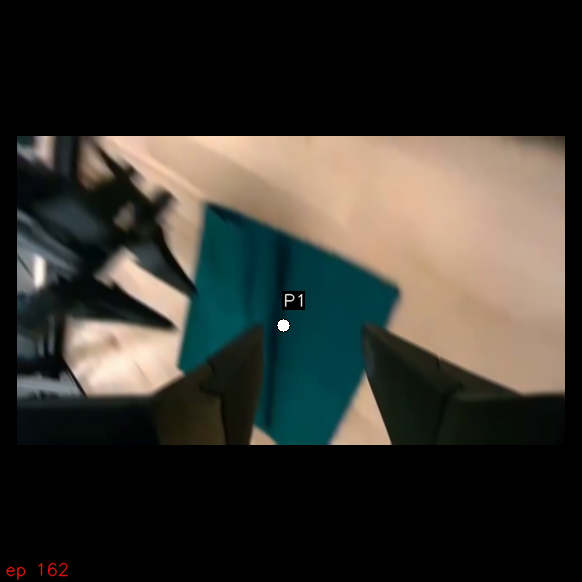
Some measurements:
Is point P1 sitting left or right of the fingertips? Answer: left
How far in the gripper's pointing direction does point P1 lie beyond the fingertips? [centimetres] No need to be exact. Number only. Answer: 17
